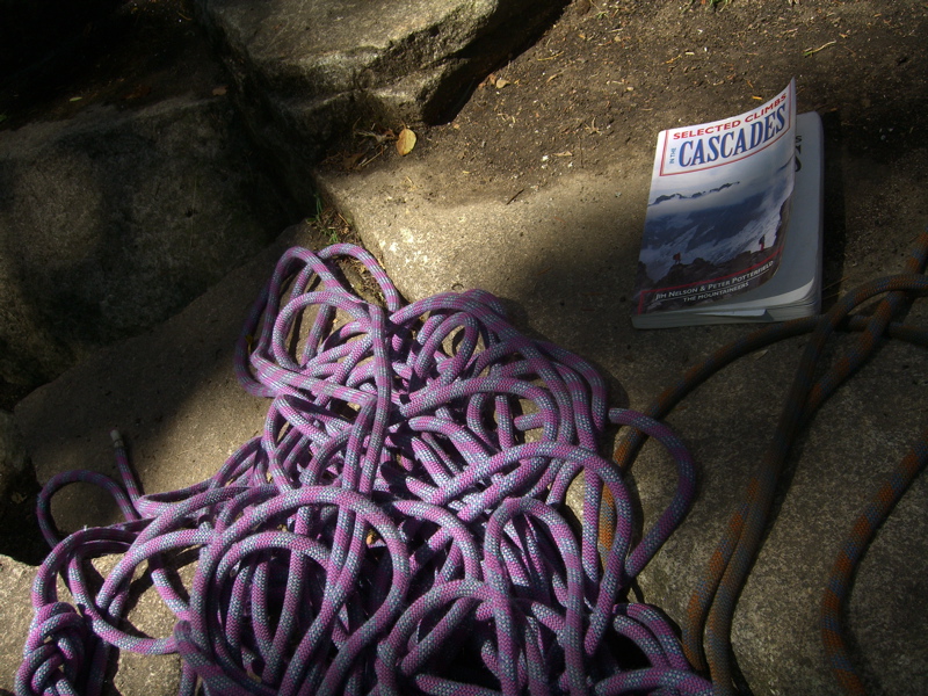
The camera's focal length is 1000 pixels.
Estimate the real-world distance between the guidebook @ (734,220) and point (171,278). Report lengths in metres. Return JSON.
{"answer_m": 0.596}

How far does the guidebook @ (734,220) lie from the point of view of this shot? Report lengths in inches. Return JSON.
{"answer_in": 33.1}

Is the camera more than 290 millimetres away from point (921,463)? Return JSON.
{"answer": true}

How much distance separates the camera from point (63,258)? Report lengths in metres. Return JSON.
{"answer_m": 1.069}

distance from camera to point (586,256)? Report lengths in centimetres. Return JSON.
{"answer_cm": 88.8}

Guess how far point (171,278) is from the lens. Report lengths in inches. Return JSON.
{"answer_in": 42.7}

